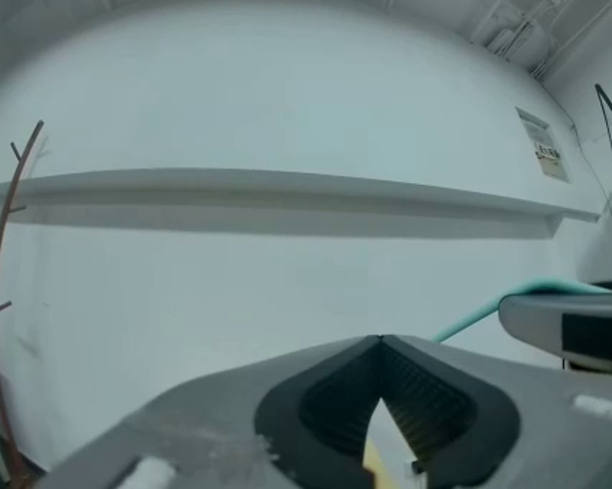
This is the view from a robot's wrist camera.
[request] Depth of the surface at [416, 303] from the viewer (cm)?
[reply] 68.5 centimetres
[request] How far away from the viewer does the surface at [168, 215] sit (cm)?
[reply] 76.2 centimetres
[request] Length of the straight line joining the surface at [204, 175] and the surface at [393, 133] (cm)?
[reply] 65.5 centimetres
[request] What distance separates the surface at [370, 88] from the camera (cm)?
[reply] 73.0 centimetres
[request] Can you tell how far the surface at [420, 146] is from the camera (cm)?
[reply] 66.7 centimetres
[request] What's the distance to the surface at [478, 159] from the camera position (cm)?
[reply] 66.2 centimetres
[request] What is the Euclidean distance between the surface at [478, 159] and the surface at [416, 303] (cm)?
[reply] 65.1 centimetres
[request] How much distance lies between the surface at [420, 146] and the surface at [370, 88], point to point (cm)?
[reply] 33.3 centimetres
